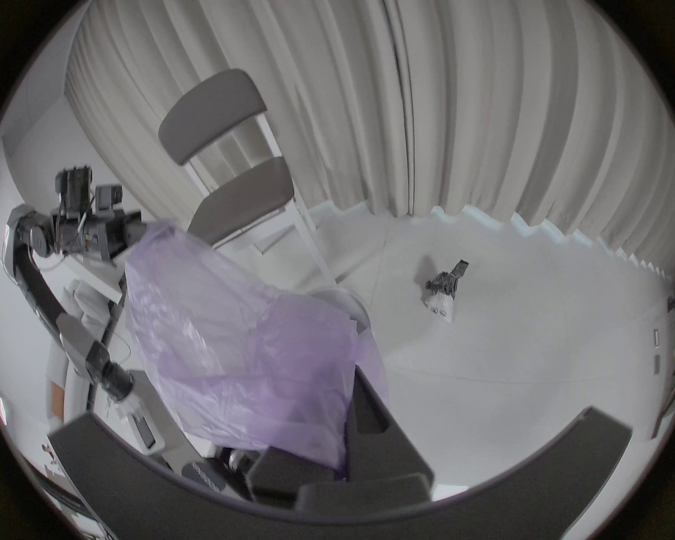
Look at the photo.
the camera and the point at (455,237) less than 66 in apart? True or false? -> true
How far does the point at (338,180) lie from the point of view of this shot, in inches? Roughly is fine. -> about 33 in
How far off is the point at (378,324) from whoever took this picture, in inches? Roughly is fine. -> about 24 in
i need the depth for the point at (336,256)
Report lengths in inches. Roughly is fine. -> about 33 in
distance camera the point at (461,191)
Report lengths in inches. Roughly is fine. -> about 25 in
What depth does the camera see the point at (434,123) at, in inches? Roughly is fine. -> about 18 in
